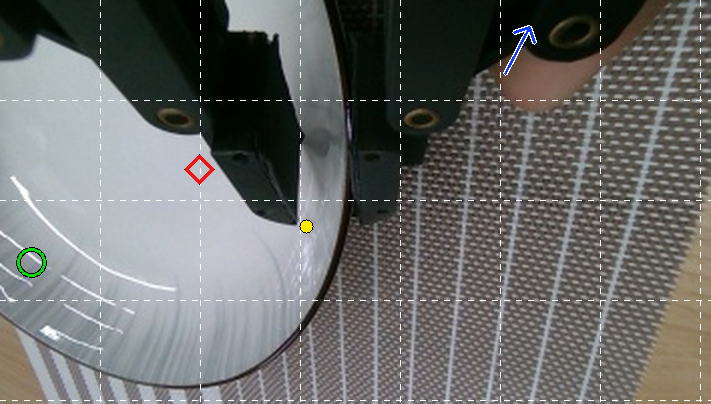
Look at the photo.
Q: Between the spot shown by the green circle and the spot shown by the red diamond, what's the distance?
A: approx. 9.7 centimetres
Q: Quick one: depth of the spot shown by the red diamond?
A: approx. 13.6 centimetres
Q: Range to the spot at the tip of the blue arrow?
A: approx. 5.6 centimetres
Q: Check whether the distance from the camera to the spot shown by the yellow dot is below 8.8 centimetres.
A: no
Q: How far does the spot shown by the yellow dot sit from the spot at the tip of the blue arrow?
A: approx. 7.8 centimetres
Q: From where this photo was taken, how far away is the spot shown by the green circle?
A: approx. 17.6 centimetres
